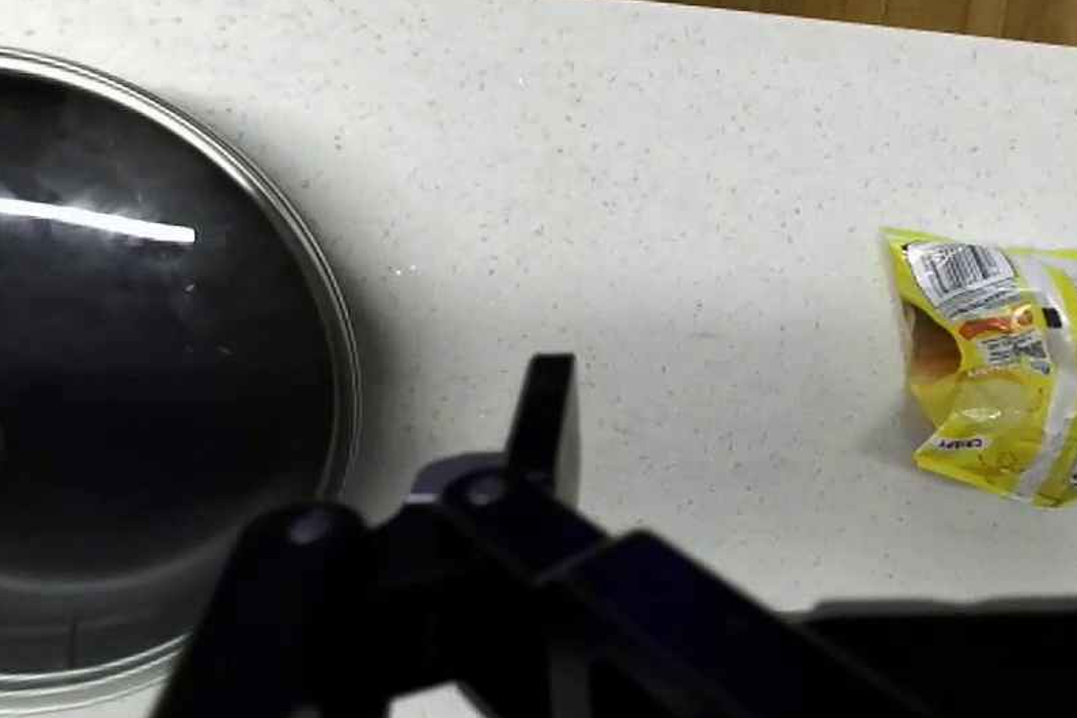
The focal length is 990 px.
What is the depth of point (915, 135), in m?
0.499
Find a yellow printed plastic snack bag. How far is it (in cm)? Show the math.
Location: (1004, 305)
Endpoints: (997, 247), (1007, 496)
Size in pixels = √((1007 - 997)² + (496 - 247)²) = 249 px
True size ≈ 12.2 cm
Depth = focal length · true size / size in pixels = 990 · 12.2 / 249 = 48.5 cm
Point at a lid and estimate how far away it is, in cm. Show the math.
Location: (67, 343)
Endpoints: (67, 64), (67, 686)
Size in pixels = 686 - 64 = 622 px
True size ≈ 26.8 cm
Depth = focal length · true size / size in pixels = 990 · 26.8 / 622 = 42.7 cm
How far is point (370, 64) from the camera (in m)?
0.450
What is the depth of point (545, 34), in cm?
46.0
